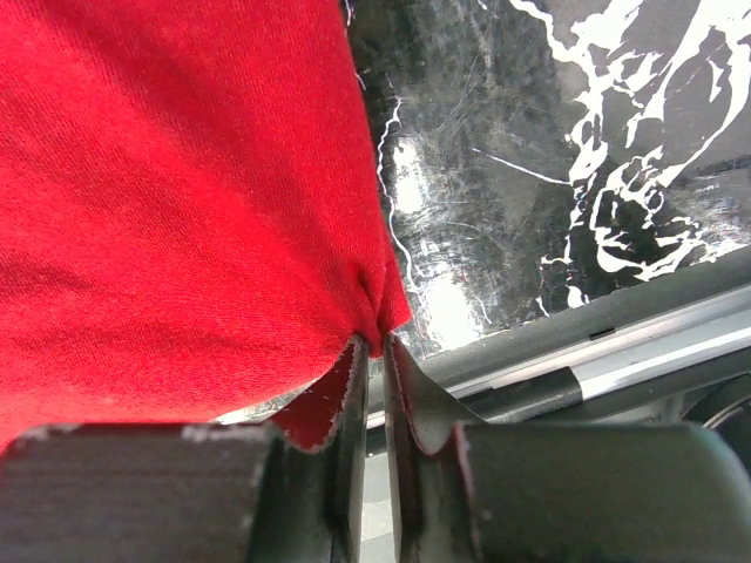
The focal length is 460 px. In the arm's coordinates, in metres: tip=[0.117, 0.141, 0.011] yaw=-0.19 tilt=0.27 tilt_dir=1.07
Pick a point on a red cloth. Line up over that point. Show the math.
Red cloth: pixel (196, 257)
Where the gripper would land: (374, 346)
Error right in the picture ≈ -0.046 m
Error up in the picture ≈ 0.040 m
Picture right, in the arm's axes = (cos(yaw), sin(yaw)) = (cos(-0.19), sin(-0.19)) = (0.982, -0.189)
Picture up, in the arm's axes = (-sin(yaw), cos(yaw)) = (0.189, 0.982)
Move = error right · picture right + error up · picture up = -0.046 · (0.982, -0.189) + 0.040 · (0.189, 0.982) = (-0.038, 0.048) m
New position = tip + move = (0.117, 0.141) + (-0.038, 0.048) = (0.079, 0.189) m
Distance to move = √((-0.038)² + 0.048²) = 0.061 m
Lined up already (within 0.02 m)? 0.061 ≥ 0.02, so no
